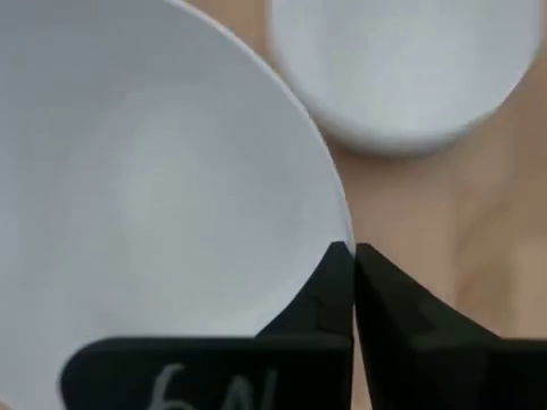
- the surface at x=486, y=235 to the surface at x=439, y=275 dist: 0.048 metres.
- depth to the surface at x=58, y=229: 0.161 metres.
- further back: the surface at x=292, y=313 or the surface at x=494, y=219: The surface at x=494, y=219.
- the surface at x=8, y=44 or the surface at x=439, y=275 farther away: The surface at x=439, y=275.
